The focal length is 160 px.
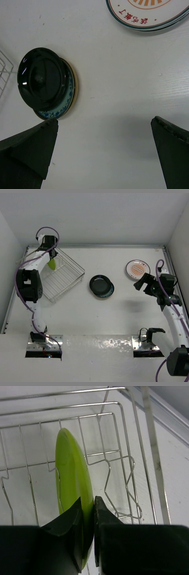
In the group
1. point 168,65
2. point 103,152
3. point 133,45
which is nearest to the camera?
point 168,65

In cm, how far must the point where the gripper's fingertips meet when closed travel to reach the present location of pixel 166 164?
6.5

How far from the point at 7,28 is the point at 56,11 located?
20.8 cm

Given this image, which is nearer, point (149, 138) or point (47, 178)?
point (149, 138)

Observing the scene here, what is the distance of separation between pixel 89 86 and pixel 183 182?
0.918 ft

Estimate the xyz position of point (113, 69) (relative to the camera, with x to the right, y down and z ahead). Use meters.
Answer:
(0.039, -0.052, 0.319)

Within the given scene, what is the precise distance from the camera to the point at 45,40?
423 mm

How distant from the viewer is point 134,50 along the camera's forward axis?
0.973 ft

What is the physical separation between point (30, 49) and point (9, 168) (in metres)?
0.44

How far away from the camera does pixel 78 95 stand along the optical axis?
36.3 centimetres

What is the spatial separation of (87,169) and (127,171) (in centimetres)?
9.5

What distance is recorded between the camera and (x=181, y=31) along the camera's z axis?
9.98 inches

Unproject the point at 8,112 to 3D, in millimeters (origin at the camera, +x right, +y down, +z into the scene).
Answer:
(-270, 58, 505)

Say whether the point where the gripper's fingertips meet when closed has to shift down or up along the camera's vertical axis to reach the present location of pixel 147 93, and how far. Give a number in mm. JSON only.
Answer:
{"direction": "up", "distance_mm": 27}

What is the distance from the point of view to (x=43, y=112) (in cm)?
38.7

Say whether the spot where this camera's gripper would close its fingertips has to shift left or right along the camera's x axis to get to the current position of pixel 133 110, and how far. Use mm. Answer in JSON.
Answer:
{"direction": "right", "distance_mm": 66}

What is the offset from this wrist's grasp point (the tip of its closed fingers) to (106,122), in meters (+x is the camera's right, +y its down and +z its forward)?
(0.016, 0.035, 0.177)

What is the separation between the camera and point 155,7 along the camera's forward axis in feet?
0.86

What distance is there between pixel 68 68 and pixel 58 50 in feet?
0.27

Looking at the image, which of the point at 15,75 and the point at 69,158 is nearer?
the point at 69,158

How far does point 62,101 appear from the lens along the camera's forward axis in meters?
0.36

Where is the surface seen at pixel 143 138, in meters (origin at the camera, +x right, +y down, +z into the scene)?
(0.092, 0.084, 0.285)

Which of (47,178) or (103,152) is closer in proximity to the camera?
(103,152)

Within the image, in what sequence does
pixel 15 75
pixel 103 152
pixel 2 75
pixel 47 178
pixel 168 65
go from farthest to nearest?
pixel 2 75 → pixel 15 75 → pixel 47 178 → pixel 103 152 → pixel 168 65

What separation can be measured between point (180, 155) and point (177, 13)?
9.48 inches

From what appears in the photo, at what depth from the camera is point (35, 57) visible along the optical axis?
38.2 cm

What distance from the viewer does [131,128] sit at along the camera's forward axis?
0.30 m
